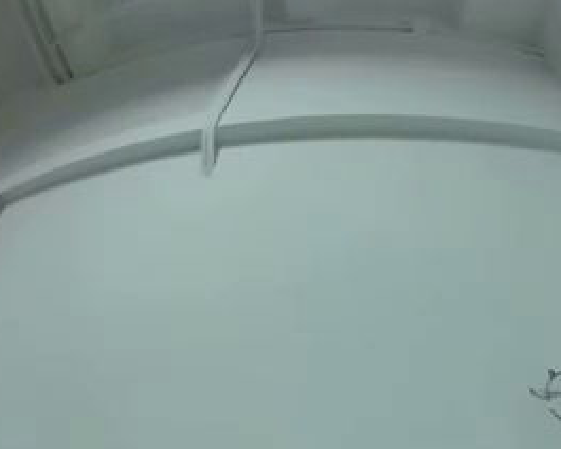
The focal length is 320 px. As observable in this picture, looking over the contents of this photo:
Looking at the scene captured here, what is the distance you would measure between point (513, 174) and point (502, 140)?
0.194 meters

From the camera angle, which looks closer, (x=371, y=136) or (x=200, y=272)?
(x=200, y=272)

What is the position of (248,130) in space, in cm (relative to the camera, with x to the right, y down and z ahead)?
(-10.4, -29.1, 109.0)

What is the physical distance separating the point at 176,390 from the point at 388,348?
0.394 m

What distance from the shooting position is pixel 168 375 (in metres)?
0.579

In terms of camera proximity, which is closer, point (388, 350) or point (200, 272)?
point (388, 350)

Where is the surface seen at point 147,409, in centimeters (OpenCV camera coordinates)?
(-26.7, 30.8, 54.2)

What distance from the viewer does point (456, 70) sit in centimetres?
122.9

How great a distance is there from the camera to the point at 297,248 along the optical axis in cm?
72.3

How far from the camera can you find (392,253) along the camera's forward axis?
2.163 feet

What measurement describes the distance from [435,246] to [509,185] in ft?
1.159

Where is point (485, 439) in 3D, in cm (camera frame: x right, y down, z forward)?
(30.1, 32.1, 34.1)

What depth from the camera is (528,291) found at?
0.516 meters

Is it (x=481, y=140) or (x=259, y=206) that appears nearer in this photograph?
(x=259, y=206)

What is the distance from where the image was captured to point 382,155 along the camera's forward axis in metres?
0.929

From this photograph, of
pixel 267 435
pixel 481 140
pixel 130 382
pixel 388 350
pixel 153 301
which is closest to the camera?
pixel 267 435

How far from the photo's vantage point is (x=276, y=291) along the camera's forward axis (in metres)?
0.653

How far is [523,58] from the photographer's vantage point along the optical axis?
1379 mm

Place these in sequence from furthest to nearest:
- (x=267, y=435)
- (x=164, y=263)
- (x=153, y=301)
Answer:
(x=164, y=263) > (x=153, y=301) > (x=267, y=435)

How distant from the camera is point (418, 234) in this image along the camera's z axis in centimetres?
68.6

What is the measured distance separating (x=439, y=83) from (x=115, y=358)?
1.302 metres

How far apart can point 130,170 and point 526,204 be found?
121.2 centimetres

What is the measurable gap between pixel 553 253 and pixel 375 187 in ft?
1.552
